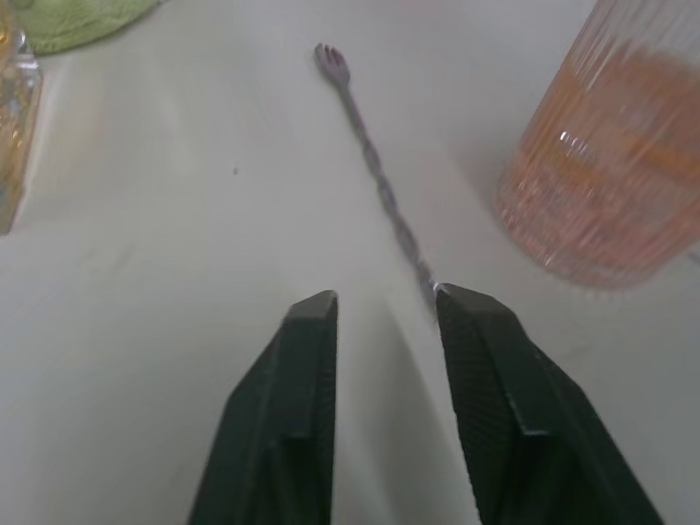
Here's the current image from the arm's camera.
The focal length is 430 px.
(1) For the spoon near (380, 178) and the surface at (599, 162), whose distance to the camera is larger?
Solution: spoon near (380, 178)
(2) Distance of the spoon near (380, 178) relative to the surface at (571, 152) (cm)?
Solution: 6.7
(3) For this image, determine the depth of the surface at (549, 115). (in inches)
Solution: 5.5
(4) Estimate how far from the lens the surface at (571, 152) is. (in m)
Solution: 0.134
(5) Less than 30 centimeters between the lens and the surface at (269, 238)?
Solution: Yes.
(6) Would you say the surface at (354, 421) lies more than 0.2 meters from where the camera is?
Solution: No.
